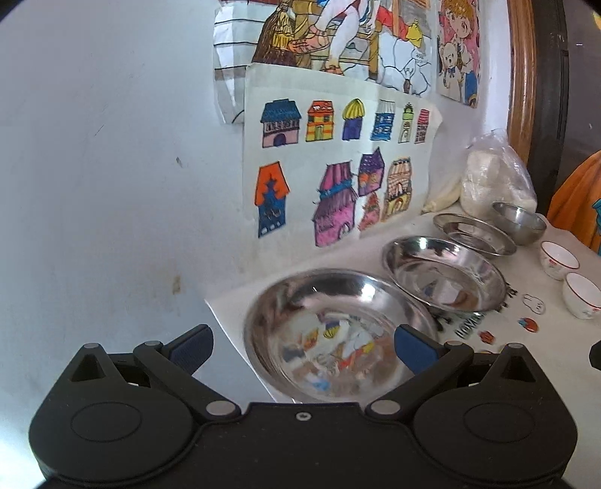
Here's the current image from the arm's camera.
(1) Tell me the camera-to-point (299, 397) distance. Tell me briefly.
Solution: Point (299, 397) sits 17.5 cm from the camera.
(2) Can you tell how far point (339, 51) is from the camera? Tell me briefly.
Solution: Point (339, 51) appears at a camera distance of 25.4 cm.
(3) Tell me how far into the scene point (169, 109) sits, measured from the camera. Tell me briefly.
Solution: The distance between the lens and point (169, 109) is 18.8 cm.
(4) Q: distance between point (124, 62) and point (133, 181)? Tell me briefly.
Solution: In the real scene, point (124, 62) and point (133, 181) are separated by 10.2 cm, point to point.
